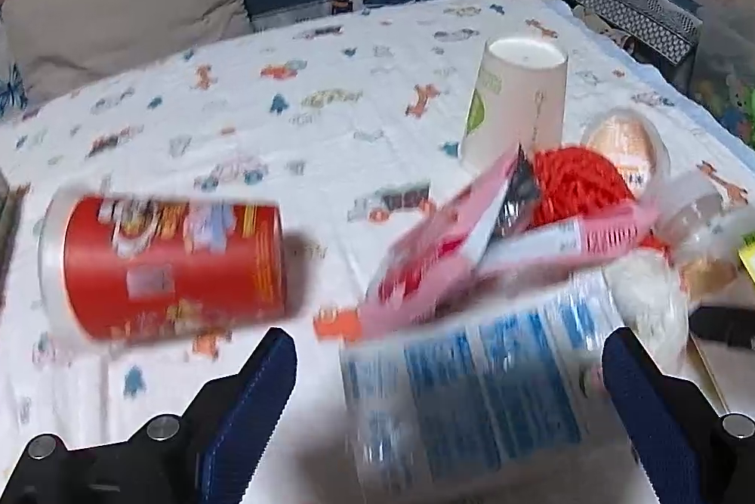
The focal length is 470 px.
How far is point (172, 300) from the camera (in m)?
0.178
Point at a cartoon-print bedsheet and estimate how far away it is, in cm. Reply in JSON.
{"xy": [331, 118], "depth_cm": 35.5}
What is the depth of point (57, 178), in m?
0.294
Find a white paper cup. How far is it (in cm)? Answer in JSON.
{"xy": [523, 73], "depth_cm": 26.0}
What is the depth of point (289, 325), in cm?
22.4
